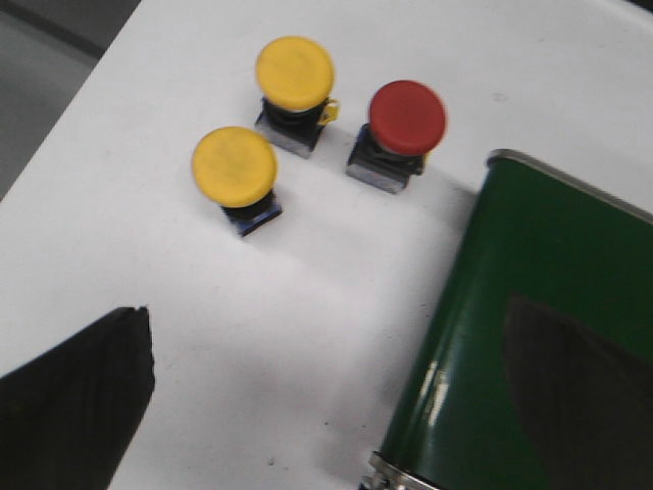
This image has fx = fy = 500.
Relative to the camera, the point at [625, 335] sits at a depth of 23.1 centimetres.
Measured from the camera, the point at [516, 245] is 23.6 centimetres away.
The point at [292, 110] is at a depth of 24.2 centimetres.
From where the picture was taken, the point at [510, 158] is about 24.6 centimetres away.
